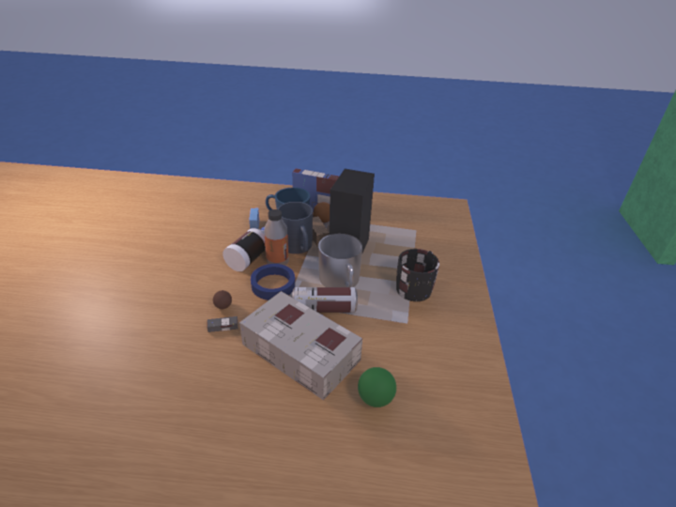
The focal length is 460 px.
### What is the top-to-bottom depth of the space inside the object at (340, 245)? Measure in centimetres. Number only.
8.9

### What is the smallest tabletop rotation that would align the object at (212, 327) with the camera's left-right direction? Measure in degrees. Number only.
11

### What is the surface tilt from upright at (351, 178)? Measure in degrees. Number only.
90

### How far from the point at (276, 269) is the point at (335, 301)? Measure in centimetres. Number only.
19.1

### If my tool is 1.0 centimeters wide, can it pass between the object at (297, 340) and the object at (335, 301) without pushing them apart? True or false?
false

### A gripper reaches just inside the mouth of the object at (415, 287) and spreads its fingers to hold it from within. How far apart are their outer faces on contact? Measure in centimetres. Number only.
8.1

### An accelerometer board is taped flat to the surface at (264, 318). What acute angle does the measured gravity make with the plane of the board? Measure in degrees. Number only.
90

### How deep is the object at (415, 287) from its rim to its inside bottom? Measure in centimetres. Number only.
7.9

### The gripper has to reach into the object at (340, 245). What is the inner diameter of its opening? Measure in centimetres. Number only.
9.2

